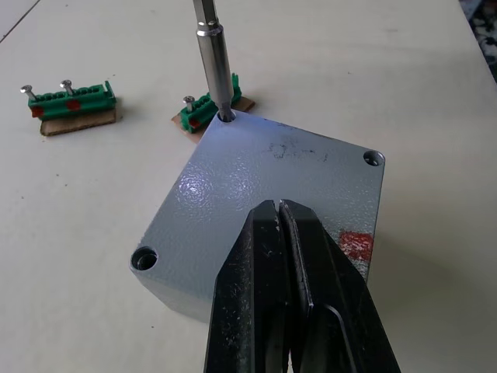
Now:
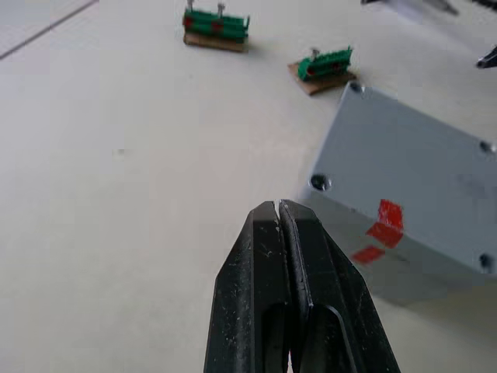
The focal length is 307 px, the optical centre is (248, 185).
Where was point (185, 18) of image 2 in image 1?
[33, 109]
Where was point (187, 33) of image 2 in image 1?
[45, 124]
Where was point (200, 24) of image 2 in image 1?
[53, 109]
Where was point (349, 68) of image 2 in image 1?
[243, 96]
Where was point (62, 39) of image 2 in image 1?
out of view
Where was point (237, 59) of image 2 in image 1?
[111, 132]
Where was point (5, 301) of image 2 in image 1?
out of view
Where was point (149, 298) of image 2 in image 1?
out of view
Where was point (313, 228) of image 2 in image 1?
on the gripper
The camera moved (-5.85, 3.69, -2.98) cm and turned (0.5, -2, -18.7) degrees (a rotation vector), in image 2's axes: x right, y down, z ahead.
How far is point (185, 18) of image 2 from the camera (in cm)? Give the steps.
Match in image 1: (33, 109)
Lens distortion: small
Corrected for the turn = (33, 109) rotated by (-0.5, 2, 18.7) degrees = (83, 52)
Disparity in x = 83 − 185 = -102 px
Pixels from centre = 83 − 248 = -165 px
Depth = (focal length × move right − pixels from centre × move ahead) / disparity = (307 × (-5.85) − (-165) × (-2.98)) / (-102) = (-1795.95 − 491.7) / (-102) = -2287.65 / (-102) = 22.4 cm
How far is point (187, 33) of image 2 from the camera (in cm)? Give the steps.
Match in image 1: (45, 124)
Lens distortion: small
Corrected for the turn = (45, 124) rotated by (-0.5, 2, 18.7) degrees = (89, 69)
Disparity in x = 89 − 187 = -98 px
Pixels from centre = 89 − 248 = -159 px
Depth = (focal length × move right − pixels from centre × move ahead) / disparity = (307 × (-5.85) − (-159) × (-2.98)) / (-98) = (-1795.95 − 473.82) / (-98) = -2269.77 / (-98) = 23.2 cm
